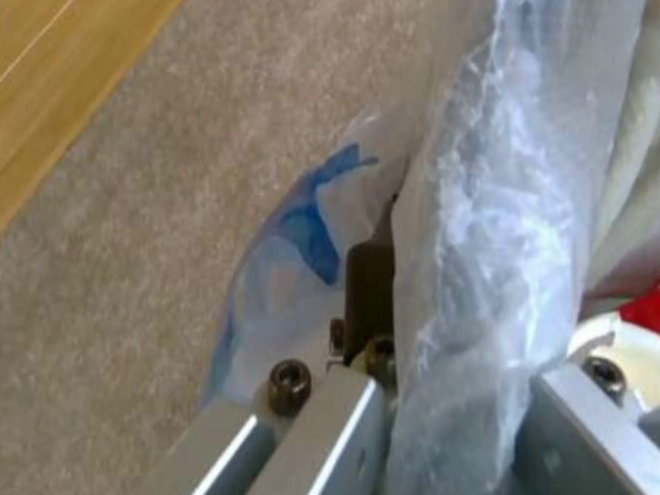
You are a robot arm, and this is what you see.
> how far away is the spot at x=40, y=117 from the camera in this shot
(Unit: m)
I'd say 0.384 m.
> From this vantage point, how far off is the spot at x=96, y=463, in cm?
It's roughly 35.9 cm from the lens.
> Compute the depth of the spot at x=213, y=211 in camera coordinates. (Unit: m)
It's 0.417 m away.
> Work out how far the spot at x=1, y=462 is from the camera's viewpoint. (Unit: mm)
Roughly 355 mm.
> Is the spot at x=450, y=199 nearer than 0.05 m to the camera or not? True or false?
false
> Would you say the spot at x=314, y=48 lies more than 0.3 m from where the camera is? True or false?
true
